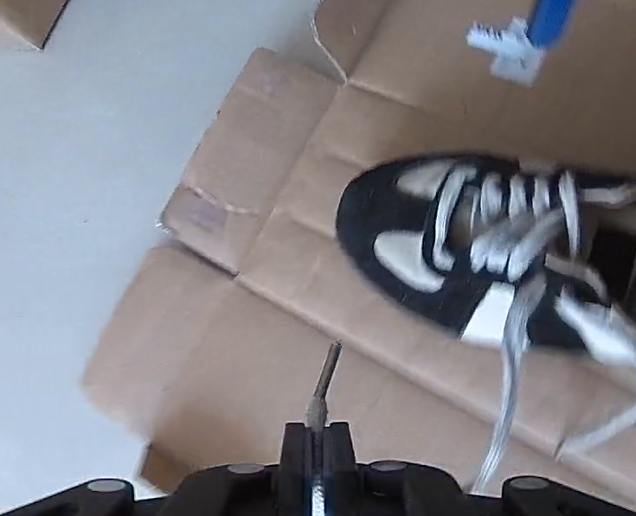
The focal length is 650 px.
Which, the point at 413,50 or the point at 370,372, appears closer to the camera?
the point at 370,372

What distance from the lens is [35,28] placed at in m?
0.563

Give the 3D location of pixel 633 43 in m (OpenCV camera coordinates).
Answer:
(0.203, -0.140, 0.364)

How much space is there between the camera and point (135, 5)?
0.539 meters

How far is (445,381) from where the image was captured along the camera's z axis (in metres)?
0.357

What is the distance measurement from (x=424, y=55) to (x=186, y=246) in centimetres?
20.8

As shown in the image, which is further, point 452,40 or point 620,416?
point 452,40

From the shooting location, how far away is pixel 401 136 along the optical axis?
0.406 m

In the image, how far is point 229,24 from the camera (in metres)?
0.490

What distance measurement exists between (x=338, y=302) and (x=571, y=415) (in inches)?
6.06

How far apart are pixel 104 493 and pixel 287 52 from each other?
413 mm

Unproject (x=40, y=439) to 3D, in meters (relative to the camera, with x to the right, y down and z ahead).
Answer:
(-0.217, 0.140, 0.456)

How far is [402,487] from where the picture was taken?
0.108 meters

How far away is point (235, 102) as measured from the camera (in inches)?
16.52

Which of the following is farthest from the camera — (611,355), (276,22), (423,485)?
(276,22)

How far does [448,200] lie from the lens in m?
0.317

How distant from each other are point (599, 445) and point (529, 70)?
23.4 cm

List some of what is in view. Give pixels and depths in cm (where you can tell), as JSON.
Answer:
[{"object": "shoe", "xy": [560, 260], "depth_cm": 28.0}, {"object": "dark aglet", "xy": [326, 377]}]
